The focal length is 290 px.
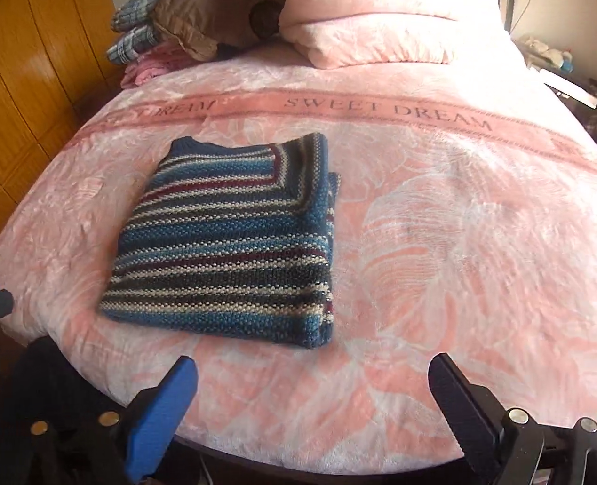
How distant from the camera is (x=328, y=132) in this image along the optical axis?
432 mm

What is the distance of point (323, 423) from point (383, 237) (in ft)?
0.628

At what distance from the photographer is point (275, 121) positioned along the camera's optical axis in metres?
0.476

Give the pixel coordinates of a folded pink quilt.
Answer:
(379,19)

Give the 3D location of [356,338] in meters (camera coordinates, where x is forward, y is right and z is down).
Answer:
(0.228, 0.049, 0.080)

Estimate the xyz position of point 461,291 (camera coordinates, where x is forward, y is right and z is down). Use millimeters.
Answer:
(242, 156, 44)

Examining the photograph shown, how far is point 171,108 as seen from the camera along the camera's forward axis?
0.603 metres

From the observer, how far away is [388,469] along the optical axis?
164 mm

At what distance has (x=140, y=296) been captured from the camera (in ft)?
0.843

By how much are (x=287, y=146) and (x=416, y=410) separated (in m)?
0.299

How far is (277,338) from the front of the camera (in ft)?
0.742

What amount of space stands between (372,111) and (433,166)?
0.589 feet

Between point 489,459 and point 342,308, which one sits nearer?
point 489,459

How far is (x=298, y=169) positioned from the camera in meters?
0.292

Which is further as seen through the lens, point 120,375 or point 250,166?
point 250,166

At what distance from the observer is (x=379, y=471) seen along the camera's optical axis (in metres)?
0.165

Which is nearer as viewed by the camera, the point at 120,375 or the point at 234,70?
the point at 120,375

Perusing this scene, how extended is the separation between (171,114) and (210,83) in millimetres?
174
